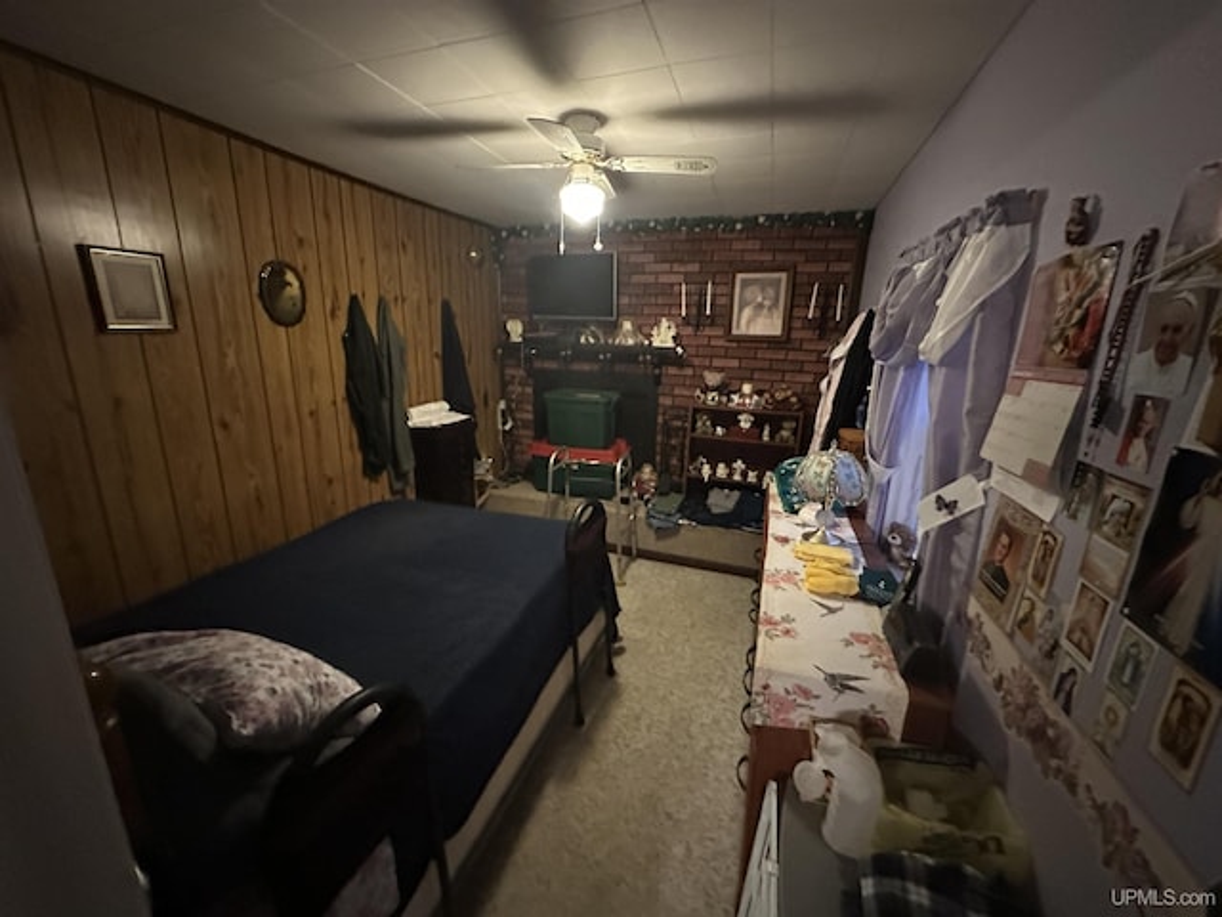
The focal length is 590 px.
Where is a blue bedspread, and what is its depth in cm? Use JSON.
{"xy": [405, 619], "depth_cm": 163.2}
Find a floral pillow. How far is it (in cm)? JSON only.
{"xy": [237, 682], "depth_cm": 109.8}
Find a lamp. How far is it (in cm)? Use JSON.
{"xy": [831, 486], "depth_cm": 221.6}
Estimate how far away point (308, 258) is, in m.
2.382
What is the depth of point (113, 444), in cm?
176.8
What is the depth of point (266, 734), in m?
1.080
